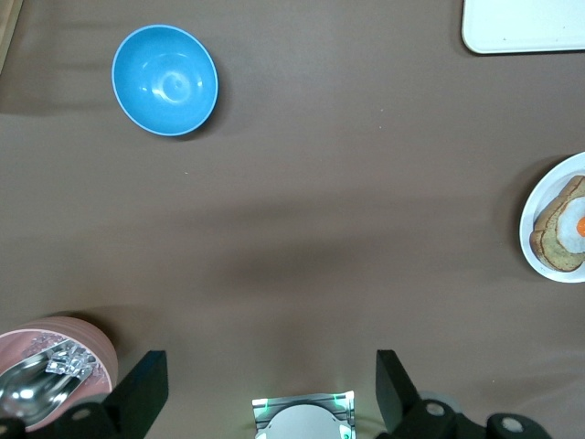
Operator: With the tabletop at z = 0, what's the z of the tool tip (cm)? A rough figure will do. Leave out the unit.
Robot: 41
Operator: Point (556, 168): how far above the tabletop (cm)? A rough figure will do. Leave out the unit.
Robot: 3
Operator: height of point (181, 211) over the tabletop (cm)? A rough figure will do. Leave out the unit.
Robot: 0
